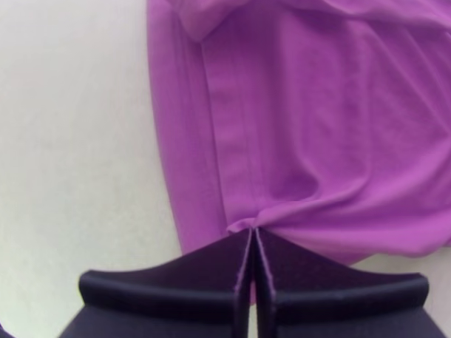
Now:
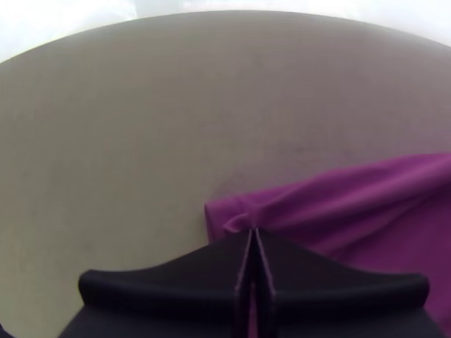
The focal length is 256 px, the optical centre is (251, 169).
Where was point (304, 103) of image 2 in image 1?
out of view
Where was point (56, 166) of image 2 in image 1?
out of view
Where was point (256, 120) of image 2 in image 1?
out of view
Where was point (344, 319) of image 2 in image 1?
on the gripper
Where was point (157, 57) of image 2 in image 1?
out of view
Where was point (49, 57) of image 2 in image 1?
out of view
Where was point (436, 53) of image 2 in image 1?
out of view
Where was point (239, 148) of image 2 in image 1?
out of view
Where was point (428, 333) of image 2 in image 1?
on the gripper
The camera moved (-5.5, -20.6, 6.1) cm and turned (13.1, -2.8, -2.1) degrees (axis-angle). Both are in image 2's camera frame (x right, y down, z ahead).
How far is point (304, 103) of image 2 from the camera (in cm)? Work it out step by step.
Same point in image 1: out of view, so can't triangulate
Estimated depth: about 17.3 cm
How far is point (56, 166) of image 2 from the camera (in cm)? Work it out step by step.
Same point in image 1: out of view, so can't triangulate
Estimated depth: about 13.6 cm
